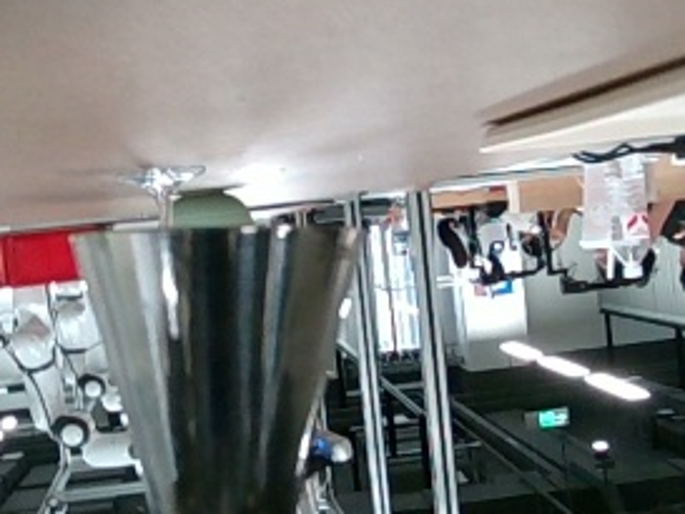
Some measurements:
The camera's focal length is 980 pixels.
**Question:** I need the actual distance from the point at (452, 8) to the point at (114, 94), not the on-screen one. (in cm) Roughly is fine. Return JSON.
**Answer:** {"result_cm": 13}

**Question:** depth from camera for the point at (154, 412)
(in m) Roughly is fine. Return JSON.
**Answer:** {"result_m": 0.12}

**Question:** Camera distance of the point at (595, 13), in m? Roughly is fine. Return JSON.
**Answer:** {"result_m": 0.27}

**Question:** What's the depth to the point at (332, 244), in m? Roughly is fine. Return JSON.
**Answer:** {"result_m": 0.12}

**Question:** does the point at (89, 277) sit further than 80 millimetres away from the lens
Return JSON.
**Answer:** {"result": true}

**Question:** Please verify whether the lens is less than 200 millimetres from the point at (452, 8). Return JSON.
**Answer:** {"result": false}

